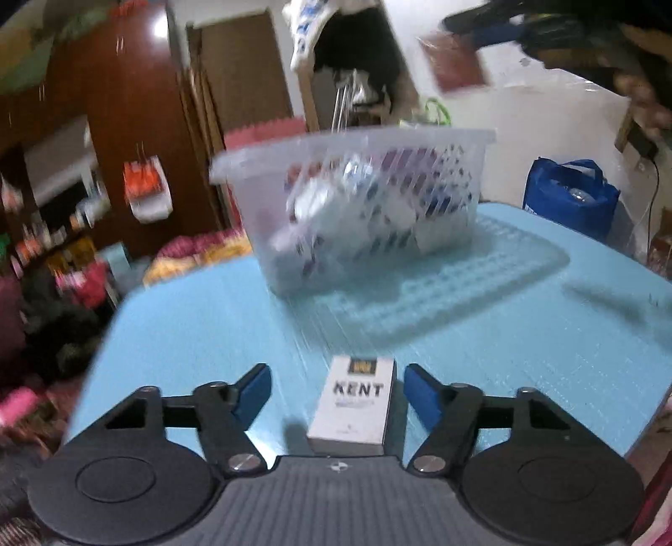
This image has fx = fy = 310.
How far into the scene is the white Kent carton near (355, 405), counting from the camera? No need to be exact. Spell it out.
thirteen centimetres

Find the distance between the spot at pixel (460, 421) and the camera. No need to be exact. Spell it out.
eight centimetres

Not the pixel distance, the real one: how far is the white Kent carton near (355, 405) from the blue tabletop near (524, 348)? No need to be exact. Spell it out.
thirteen centimetres

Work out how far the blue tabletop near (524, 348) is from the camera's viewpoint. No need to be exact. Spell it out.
eighteen centimetres

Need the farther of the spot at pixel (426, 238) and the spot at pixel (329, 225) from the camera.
the spot at pixel (426, 238)

